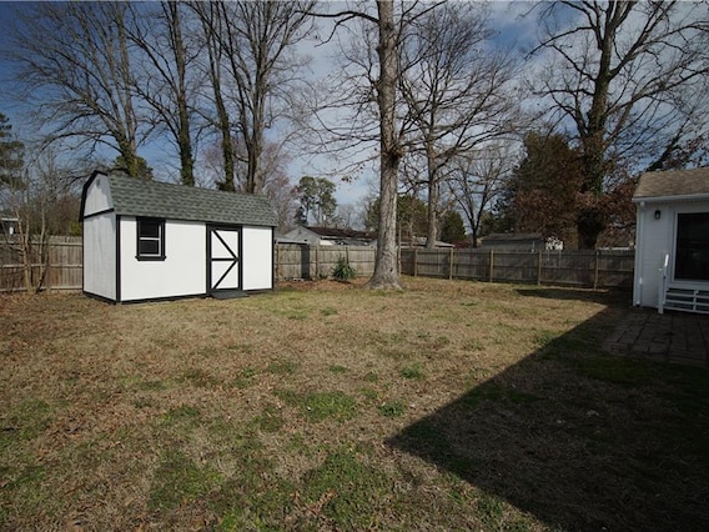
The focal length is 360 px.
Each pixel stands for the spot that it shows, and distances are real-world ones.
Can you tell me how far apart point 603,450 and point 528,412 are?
68cm

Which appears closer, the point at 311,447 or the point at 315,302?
the point at 311,447

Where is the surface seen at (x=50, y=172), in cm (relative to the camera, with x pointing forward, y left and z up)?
(1387, 1219, 373)

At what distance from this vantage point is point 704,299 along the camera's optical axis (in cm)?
860

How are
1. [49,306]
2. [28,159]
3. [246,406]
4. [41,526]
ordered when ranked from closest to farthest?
1. [41,526]
2. [246,406]
3. [49,306]
4. [28,159]

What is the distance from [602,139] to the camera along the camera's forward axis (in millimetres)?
16340

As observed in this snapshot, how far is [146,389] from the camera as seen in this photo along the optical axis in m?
3.82

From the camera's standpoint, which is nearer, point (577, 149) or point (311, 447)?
point (311, 447)

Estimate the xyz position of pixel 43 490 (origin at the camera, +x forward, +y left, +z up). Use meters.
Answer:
(2.21, 1.99, -1.43)

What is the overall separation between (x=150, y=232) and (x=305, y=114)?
6166 mm

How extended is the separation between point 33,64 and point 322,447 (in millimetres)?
20280

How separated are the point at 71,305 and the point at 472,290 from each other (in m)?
12.6

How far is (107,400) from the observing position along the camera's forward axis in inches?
139

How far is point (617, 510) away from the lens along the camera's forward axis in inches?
82.8

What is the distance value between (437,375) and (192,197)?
9.50 m

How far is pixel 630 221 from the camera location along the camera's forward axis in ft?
54.3

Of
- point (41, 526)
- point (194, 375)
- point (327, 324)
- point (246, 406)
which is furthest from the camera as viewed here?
point (327, 324)

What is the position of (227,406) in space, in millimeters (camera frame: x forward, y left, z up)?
(3443, 1246, -1372)

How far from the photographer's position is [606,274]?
1420 centimetres

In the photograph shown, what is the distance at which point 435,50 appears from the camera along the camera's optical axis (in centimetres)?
1155

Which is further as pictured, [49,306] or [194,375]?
[49,306]

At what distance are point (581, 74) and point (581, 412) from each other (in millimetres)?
18945

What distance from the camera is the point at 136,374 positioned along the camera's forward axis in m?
4.25
